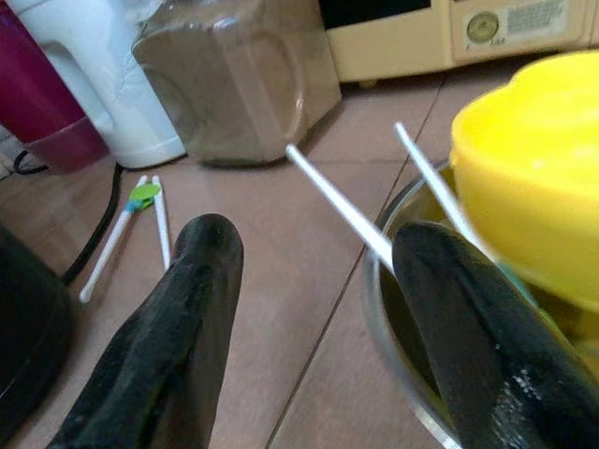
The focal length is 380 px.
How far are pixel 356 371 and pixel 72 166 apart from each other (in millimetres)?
394

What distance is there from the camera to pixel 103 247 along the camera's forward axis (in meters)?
0.267

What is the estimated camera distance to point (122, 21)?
0.894 ft

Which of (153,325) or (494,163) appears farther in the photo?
(494,163)

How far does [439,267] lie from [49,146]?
43.1 cm

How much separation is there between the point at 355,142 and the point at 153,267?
161 mm

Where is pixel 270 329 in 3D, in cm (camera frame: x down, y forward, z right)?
(4.8, 17.1, -1.4)

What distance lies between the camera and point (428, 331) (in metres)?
0.087

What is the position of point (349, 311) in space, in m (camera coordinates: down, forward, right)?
(0.039, 0.165, 0.020)

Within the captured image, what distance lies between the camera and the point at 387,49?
28.3 centimetres

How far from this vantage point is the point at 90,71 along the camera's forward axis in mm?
299

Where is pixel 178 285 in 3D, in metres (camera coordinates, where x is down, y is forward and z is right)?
(0.012, 0.070, -0.023)

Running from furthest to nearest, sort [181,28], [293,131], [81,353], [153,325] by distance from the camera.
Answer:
[293,131] > [181,28] > [81,353] > [153,325]

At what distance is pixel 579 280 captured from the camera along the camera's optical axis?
98mm

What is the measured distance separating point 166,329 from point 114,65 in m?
0.296

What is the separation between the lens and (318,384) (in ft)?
0.474

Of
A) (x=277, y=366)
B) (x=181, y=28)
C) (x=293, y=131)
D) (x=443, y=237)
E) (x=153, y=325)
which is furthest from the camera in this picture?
(x=293, y=131)

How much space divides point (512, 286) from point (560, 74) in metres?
0.116

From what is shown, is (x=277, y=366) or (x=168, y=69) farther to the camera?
(x=168, y=69)

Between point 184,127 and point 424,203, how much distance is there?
194mm

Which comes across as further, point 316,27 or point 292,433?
point 316,27

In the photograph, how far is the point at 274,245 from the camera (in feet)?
0.707

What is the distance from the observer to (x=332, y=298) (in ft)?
0.568
